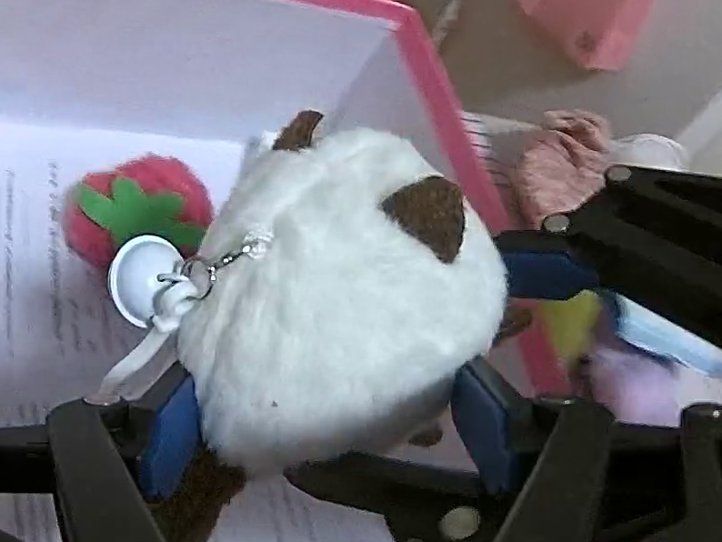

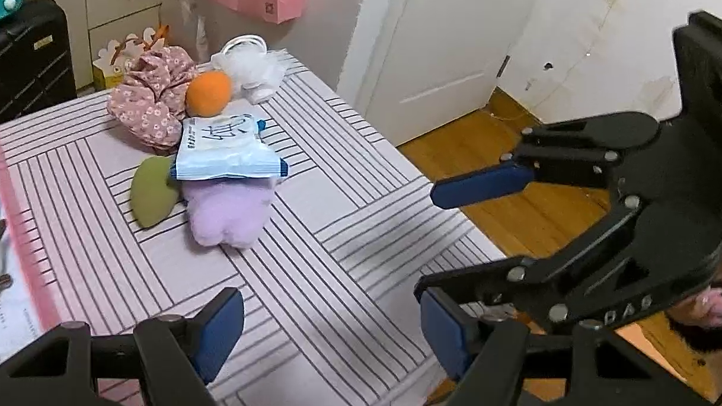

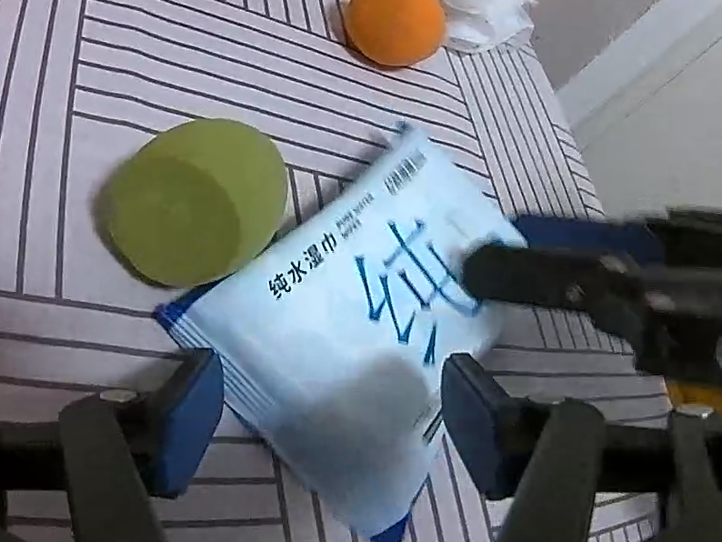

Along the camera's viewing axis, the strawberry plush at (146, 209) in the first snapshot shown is 26.6 cm out.
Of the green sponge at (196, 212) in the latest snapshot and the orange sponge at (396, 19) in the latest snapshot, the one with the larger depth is the orange sponge.
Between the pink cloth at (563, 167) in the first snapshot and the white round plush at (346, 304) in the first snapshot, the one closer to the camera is the white round plush.
